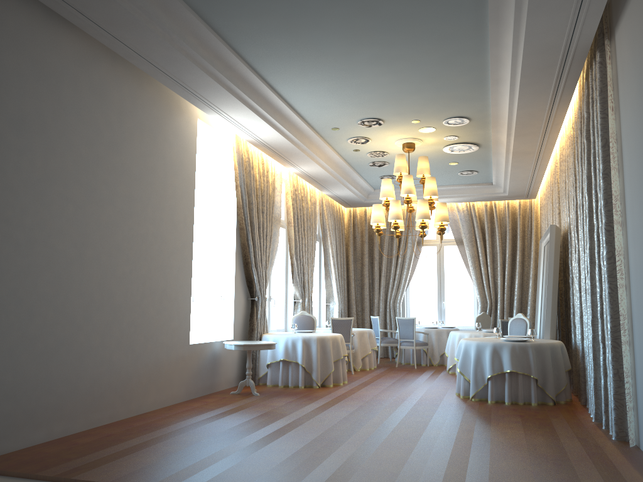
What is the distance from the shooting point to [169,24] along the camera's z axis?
5.73m

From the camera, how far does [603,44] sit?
601 centimetres

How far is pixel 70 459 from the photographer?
4.69 m

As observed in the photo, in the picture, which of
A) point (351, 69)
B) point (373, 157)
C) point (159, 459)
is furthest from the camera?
point (373, 157)

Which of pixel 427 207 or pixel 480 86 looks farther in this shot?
pixel 427 207

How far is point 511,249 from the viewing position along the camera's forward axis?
14.1 m

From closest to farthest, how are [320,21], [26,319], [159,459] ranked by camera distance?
[159,459], [26,319], [320,21]

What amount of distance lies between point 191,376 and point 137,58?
4273 mm

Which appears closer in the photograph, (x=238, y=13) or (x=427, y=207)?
(x=238, y=13)

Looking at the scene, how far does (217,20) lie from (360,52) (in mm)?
1725

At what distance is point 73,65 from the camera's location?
5799mm

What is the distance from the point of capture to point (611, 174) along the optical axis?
5603mm

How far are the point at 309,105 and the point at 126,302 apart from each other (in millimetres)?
3935

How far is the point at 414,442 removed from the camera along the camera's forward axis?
5404mm

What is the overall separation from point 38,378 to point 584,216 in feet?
21.1

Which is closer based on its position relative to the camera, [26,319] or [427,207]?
[26,319]

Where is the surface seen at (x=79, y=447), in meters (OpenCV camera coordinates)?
(-2.21, 1.89, 5.09)

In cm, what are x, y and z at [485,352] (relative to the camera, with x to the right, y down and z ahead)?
(232, 158, 790)

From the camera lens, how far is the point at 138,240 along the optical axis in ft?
22.2

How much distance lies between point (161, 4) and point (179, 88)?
66.5 inches

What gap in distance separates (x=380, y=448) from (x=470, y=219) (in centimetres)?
1019

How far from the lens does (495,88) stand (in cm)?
755

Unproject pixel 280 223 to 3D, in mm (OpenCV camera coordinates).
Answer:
(-800, -348, 10832)
